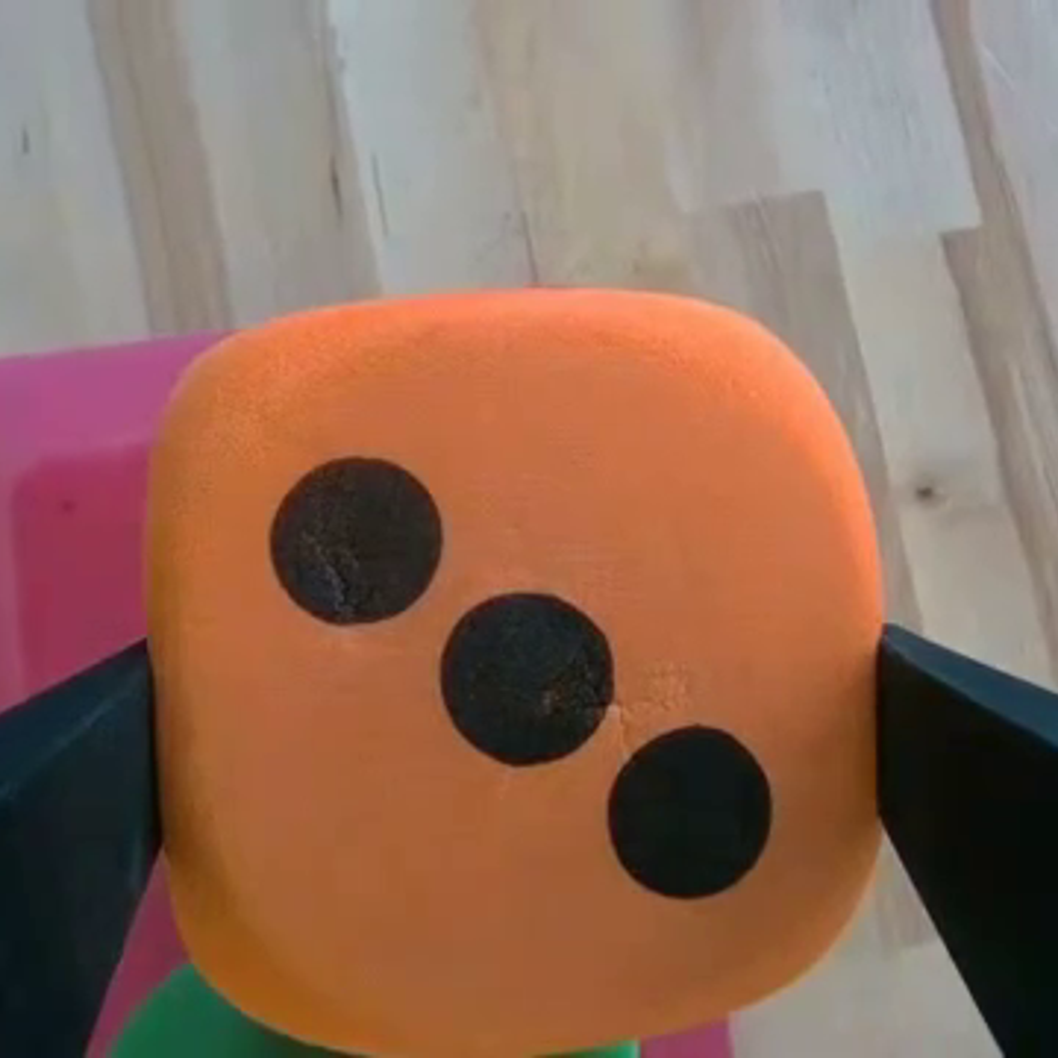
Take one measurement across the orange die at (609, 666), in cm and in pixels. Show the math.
True size ≈ 7.2 cm
Edges: (160, 699), (873, 647)
Apparent size = √((873 − 160)² + (699 − 647)²) = 715 px
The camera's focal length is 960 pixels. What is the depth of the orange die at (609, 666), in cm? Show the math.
Distance = focal length × true size ÷ apparent size = 960 × 7.2 ÷ 715 = 9.7 cm
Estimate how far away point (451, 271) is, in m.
0.28
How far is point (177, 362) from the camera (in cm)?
22.5
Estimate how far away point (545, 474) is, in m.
0.10
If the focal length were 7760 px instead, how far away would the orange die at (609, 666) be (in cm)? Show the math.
Distance = focal length × true size ÷ apparent size = 7760 × 7.2 ÷ 715 = 78.1 cm
